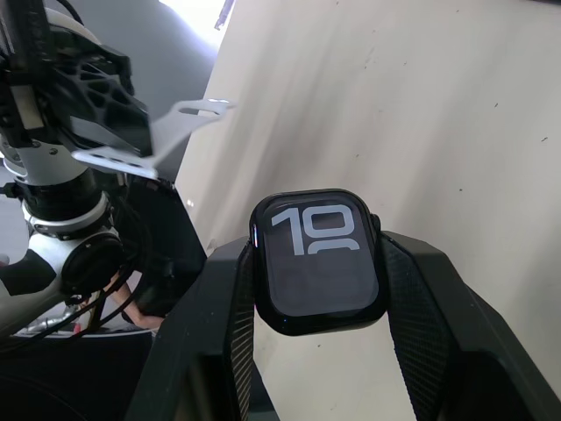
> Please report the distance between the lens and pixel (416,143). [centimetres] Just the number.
17.2
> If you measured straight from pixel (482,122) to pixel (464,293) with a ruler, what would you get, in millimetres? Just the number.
106
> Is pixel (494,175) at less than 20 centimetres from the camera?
Yes.
